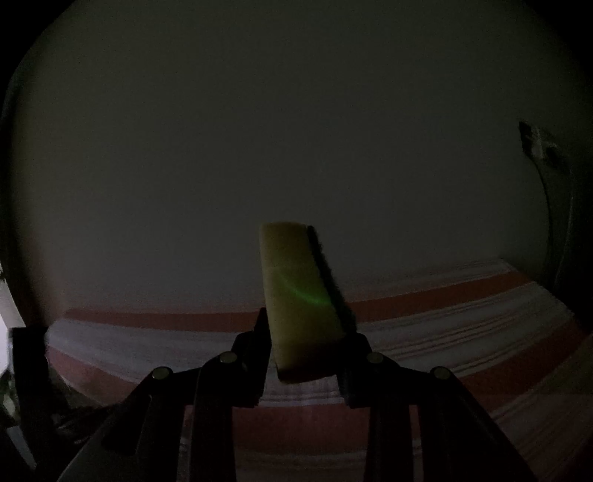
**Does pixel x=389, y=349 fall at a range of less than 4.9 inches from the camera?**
no

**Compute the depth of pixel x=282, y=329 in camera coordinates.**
It's 3 inches away.

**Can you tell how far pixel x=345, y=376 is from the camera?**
About 3 inches.

